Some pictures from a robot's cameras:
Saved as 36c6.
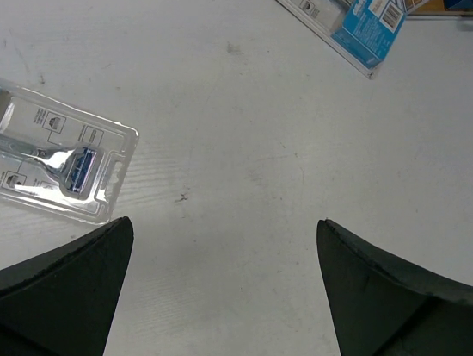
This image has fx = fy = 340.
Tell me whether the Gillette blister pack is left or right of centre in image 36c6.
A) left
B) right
A
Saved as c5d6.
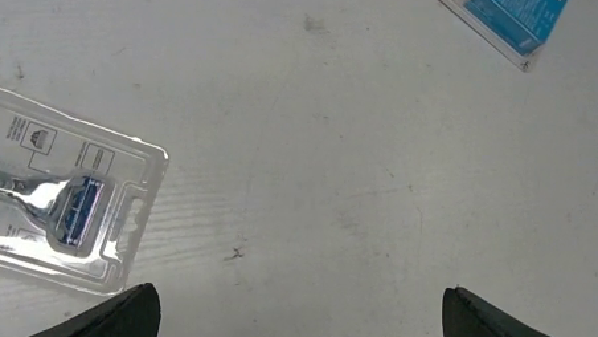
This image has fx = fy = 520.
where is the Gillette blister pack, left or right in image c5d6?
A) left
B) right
A
